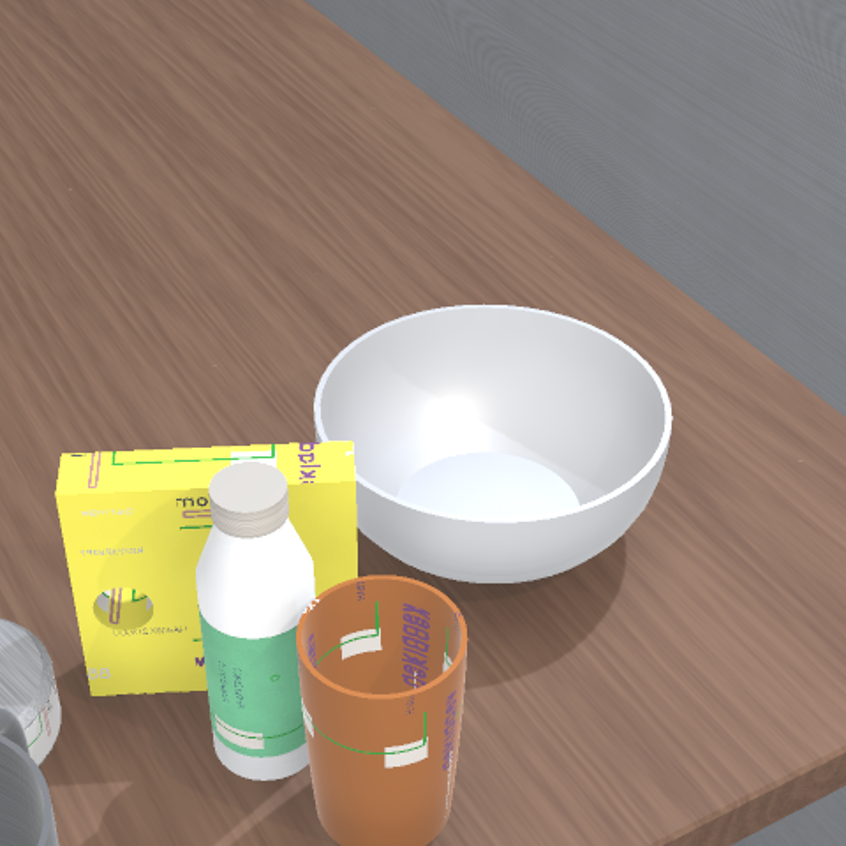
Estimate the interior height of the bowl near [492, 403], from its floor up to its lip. about 0.069m
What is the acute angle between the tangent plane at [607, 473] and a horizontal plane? about 46°
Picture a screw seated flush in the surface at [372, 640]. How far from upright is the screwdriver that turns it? about 88°
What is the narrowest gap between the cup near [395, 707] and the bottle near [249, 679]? about 0.005m
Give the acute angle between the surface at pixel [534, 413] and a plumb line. about 42°
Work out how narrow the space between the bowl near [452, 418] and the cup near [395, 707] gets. about 0.068m
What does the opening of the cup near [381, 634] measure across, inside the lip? about 0.061m
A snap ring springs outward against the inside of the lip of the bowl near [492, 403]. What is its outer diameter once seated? about 0.165m
